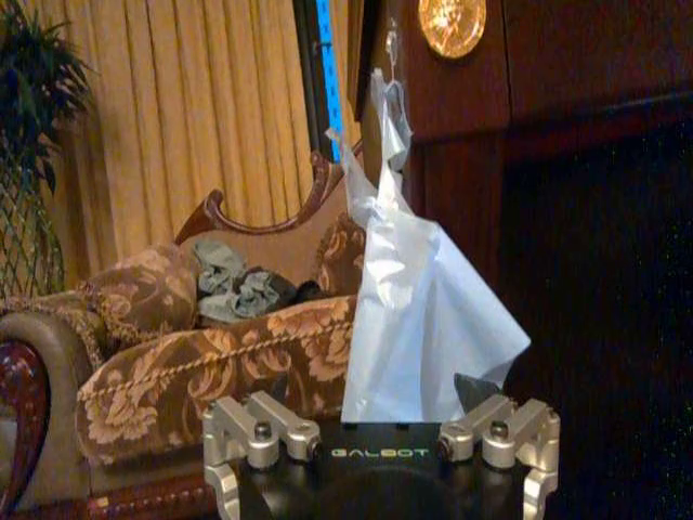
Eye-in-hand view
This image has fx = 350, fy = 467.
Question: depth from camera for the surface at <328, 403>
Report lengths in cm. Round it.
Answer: Approximately 94 centimeters.

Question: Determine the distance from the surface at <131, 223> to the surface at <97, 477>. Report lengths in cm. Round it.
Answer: Around 174 centimeters.

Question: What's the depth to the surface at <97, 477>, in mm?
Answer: Close to 1023 millimeters.

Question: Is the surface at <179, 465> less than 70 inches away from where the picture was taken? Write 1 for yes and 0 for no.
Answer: 1

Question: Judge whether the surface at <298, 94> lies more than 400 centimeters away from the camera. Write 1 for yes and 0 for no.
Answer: 0

